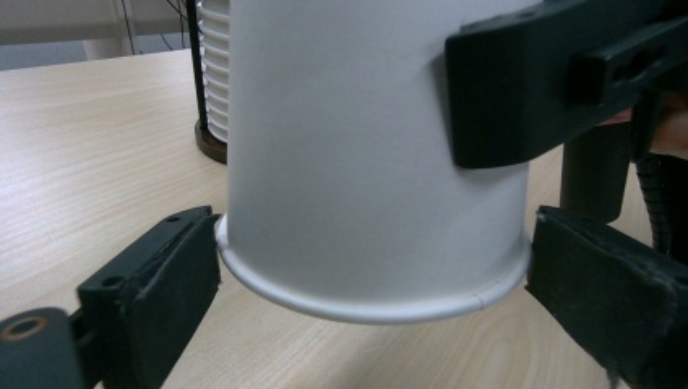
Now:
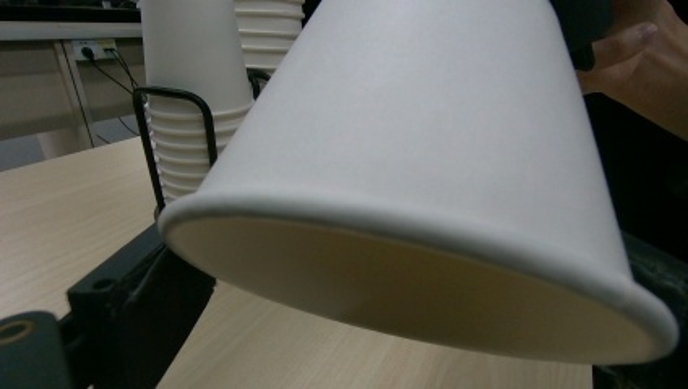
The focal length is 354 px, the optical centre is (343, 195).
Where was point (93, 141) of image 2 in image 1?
[135, 52]
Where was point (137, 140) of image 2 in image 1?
[181, 51]
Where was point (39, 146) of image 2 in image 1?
[83, 49]
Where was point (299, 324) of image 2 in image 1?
hidden
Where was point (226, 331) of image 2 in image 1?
hidden
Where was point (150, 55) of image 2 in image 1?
out of view
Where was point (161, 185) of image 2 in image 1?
[204, 97]
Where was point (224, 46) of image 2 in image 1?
out of view
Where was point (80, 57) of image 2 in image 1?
out of view
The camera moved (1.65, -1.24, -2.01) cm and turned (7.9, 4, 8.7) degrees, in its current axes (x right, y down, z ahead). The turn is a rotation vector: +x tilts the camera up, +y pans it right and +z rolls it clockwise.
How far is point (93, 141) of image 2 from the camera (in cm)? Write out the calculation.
Match in image 1: (135, 52)
Lens distortion: small
Without the rotation = (135, 52) rotated by (-7.9, -4, -8.7) degrees = (93, 135)
Disparity in y = 135 - 141 = -6 px, too small to triangulate
Depth ≈ 161.2 cm
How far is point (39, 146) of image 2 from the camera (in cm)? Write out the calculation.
Match in image 1: (83, 49)
Lens distortion: small
Without the rotation = (83, 49) rotated by (-7.9, -4, -8.7) degrees = (38, 139)
Disparity in y = 139 - 146 = -7 px, too small to triangulate
Depth ≈ 159.7 cm
